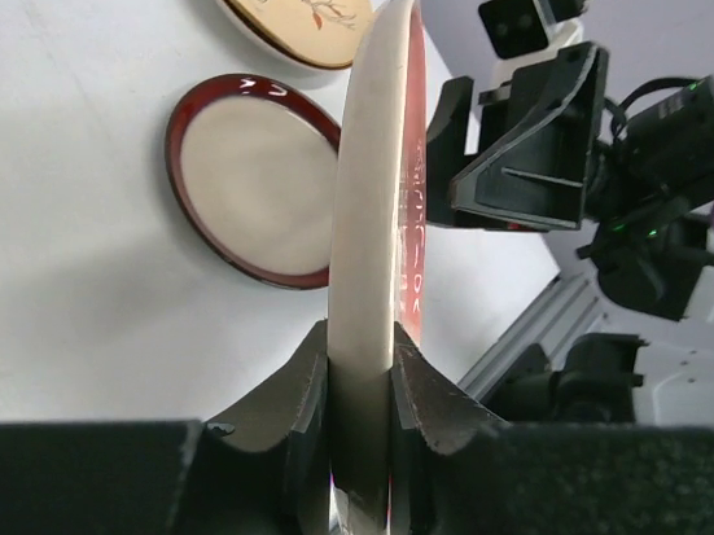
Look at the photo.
Along the viewing direction, how far away is the surface at (244, 43)? A rough figure will do. Answer: 493 millimetres
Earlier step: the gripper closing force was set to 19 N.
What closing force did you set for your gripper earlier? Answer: 19 N
Give the depth of the surface at (603, 394) relative to the camera. A rough figure will do. Answer: 447 millimetres
Need depth of the dark red-rimmed cream plate located at (253, 182) from the camera. A rough figure will do. Answer: 433 millimetres
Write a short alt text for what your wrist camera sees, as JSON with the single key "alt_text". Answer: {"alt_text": "A robot gripper holds a plate edge-on above a white table with other dishes, with another black robot arm at the right."}
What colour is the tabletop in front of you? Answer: White
is the surface at (629, 158) behind the surface at (287, 343) depth-wise Answer: nope
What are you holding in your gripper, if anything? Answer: A plate, seen edge-on
